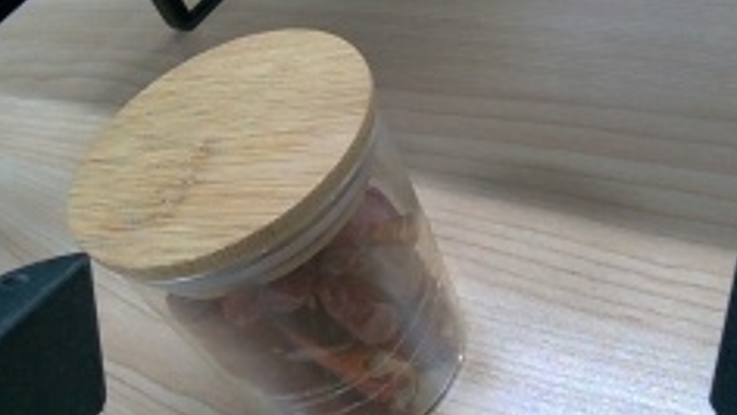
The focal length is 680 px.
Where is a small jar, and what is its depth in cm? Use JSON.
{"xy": [248, 204], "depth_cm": 9.6}
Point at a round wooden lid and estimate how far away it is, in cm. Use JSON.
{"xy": [223, 157], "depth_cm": 10.5}
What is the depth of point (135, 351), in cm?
18.6
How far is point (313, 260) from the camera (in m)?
0.10
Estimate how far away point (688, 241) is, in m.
0.14
